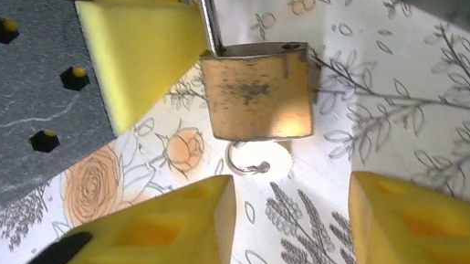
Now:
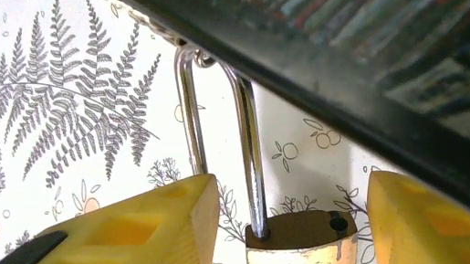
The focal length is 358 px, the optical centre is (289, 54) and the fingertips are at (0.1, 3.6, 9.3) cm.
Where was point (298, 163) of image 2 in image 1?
[274, 30]
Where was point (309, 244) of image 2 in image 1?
[256, 54]
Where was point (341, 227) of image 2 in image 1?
[292, 48]
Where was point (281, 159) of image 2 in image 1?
[259, 29]
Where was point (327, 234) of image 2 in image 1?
[275, 50]
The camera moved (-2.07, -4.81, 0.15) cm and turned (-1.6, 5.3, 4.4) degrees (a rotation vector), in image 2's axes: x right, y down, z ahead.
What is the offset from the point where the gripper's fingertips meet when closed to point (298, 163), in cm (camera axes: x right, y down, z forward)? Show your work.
Match in image 1: (274, 30)
Lens distortion: small
Corrected for the turn = (274, 30) rotated by (1.6, -5.3, -4.4) degrees = (238, 22)
Parallax in y = 22 − 163 = -141 px
Pixels from centre = 22 − 54 = -32 px
Depth = (focal length × move down − pixels from centre × move ahead) / parallax = (358 × (-4.81) − (-32) × 0.15) / (-141) = (-1721.98 − (-4.8)) / (-141) = -1717.18 / (-141) = 12.2 cm
Right of the camera = (x − centre x) × depth / focal length = (298 − 289) × 12.2 / 358 = 0.3 cm
Down from the camera = (y − centre y) × depth / focal length = (163 − 54) × 12.2 / 358 = 3.7 cm
From the fingertips = (right, down, depth) − fingertips = (0.3, 3.7, 12.2) − (0.1, 3.6, 9.3) = (0.2, 0.1, 2.9) cm
Is that point where the fingertips would close? no
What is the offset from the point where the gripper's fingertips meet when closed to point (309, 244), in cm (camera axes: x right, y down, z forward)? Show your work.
Match in image 1: (256, 54)
Lens distortion: small
Corrected for the turn = (256, 54) rotated by (1.6, -5.3, -4.4) degrees = (222, 48)
Parallax in y = 48 − 244 = -196 px
Pixels from centre = 48 − 54 = -6 px
Depth = (focal length × move down − pixels from centre × move ahead) / parallax = (358 × (-4.81) − (-6) × 0.15) / (-196) = (-1721.98 − (-0.9)) / (-196) = -1721.08 / (-196) = 8.8 cm
Right of the camera = (x − centre x) × depth / focal length = (309 − 289) × 8.8 / 358 = 0.5 cm
Down from the camera = (y − centre y) × depth / focal length = (244 − 54) × 8.8 / 358 = 4.7 cm
From the fingertips = (right, down, depth) − fingertips = (0.5, 4.7, 8.8) − (0.1, 3.6, 9.3) = (0.4, 1.1, -0.5) cm
Is that point where the fingertips would close? yes
